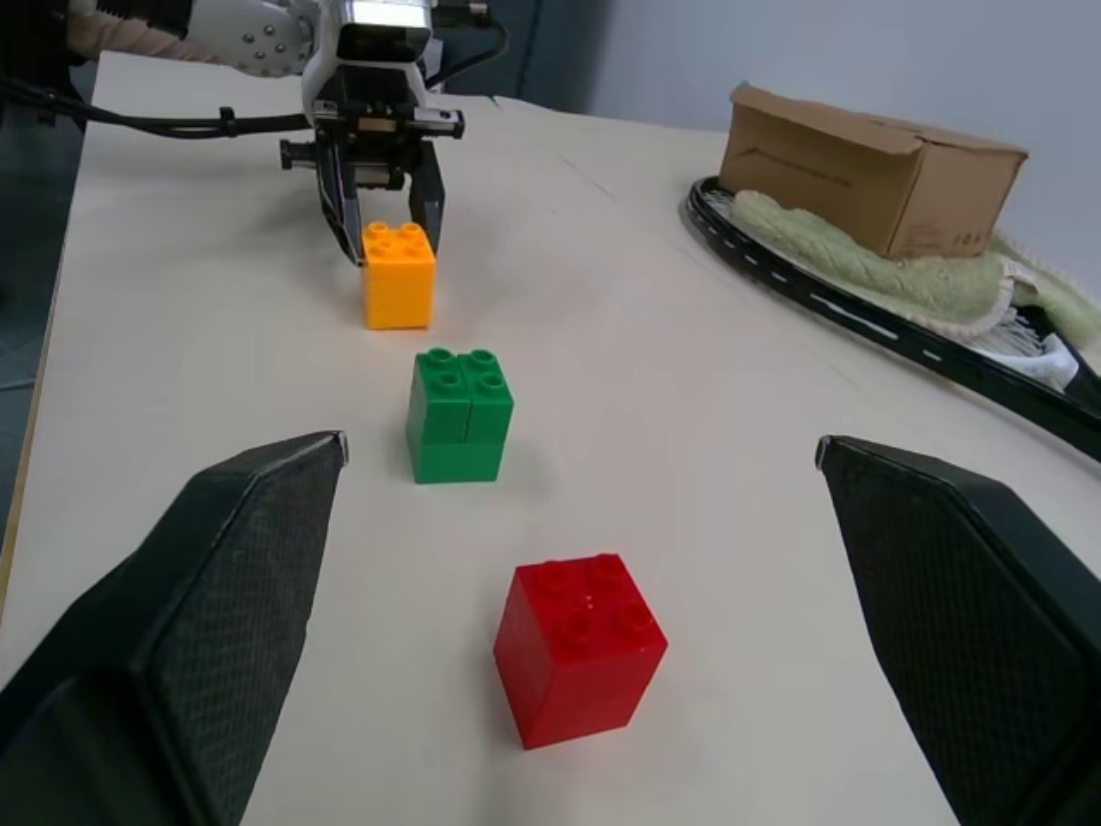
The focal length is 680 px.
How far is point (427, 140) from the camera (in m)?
0.358
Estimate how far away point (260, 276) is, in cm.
34.3
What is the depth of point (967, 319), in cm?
47.2
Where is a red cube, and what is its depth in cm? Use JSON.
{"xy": [582, 646], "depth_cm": 15.9}
